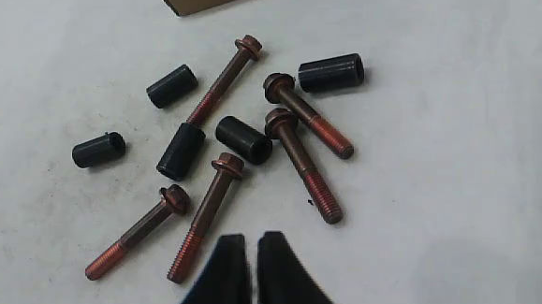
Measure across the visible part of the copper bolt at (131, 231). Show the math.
Real size ≈ 7.1 cm
Edge pixels: (90, 264), (184, 192)
Size in pixels = √((184 − 90)² + (264 − 192)²) = 118 px
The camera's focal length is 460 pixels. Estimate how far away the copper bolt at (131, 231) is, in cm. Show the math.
Distance from the camera = focal length × real size ÷ size in pixels = 460 × 7.1 ÷ 118 = 27.7 cm
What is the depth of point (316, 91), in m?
0.27
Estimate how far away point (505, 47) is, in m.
0.22
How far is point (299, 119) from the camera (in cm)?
26.4
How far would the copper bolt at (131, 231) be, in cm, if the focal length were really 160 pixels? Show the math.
Distance from the camera = focal length × real size ÷ size in pixels = 160 × 7.1 ÷ 118 = 9.6 cm
